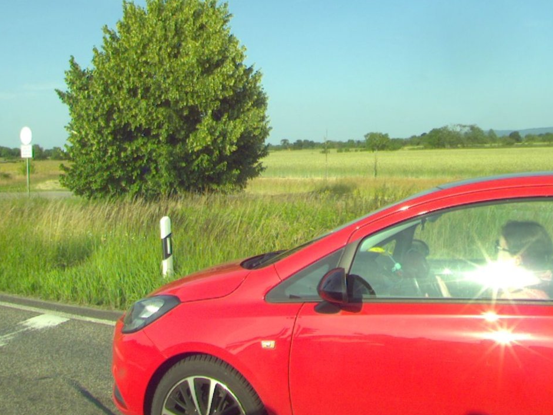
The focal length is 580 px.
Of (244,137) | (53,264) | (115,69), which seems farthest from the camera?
(244,137)

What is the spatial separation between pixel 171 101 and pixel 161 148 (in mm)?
1616

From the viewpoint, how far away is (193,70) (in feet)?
54.9

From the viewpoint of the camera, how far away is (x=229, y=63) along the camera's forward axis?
59.7 feet

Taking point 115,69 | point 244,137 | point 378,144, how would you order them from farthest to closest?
point 378,144 > point 244,137 > point 115,69

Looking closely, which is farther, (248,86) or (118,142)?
(248,86)

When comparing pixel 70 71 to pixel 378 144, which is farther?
pixel 378 144

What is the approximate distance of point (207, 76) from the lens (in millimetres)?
17395

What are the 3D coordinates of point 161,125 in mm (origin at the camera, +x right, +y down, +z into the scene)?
(-3522, -2385, 17187)

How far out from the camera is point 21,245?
8.31m

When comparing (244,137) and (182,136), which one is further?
(244,137)

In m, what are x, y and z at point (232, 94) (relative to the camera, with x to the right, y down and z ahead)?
(-1.42, -3.43, 18.11)

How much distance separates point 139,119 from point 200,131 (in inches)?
72.8

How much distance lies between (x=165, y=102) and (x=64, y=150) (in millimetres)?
3546

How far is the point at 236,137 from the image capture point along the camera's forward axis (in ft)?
57.2

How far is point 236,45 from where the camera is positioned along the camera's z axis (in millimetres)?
18339

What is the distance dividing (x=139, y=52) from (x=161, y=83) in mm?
1183

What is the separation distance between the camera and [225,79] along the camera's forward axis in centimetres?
1772

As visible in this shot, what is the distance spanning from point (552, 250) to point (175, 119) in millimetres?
14929

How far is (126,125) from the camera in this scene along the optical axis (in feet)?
57.5

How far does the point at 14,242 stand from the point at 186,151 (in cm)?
894

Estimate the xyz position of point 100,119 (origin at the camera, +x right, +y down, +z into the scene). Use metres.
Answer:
(-5.35, -2.54, 16.90)

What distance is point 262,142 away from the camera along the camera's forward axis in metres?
19.6
